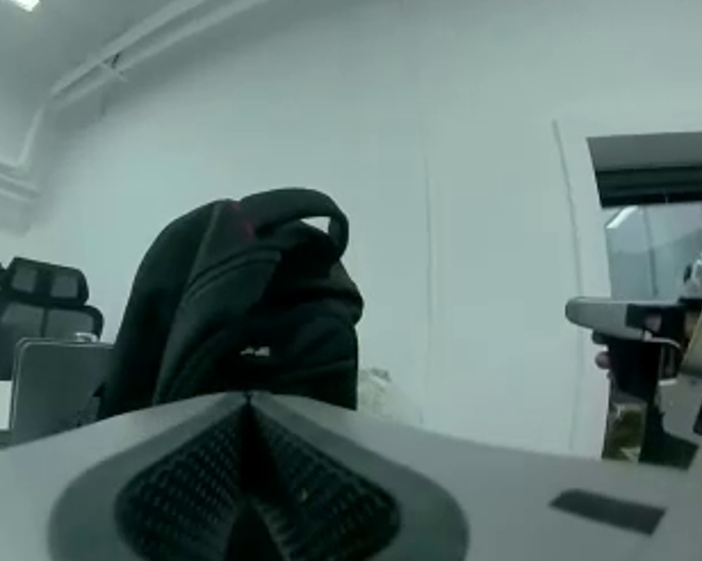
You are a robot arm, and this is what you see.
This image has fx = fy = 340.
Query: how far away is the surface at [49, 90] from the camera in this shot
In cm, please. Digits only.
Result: 180.1
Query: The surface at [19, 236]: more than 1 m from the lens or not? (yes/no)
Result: yes
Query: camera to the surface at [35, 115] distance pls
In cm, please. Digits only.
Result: 175.6
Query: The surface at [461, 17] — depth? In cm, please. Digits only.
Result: 134.6
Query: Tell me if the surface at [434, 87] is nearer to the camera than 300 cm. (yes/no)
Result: yes
